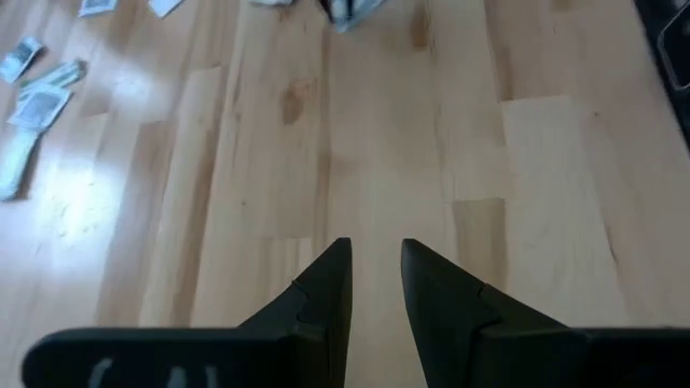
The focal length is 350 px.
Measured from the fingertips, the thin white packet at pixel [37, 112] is 44.0 cm away.
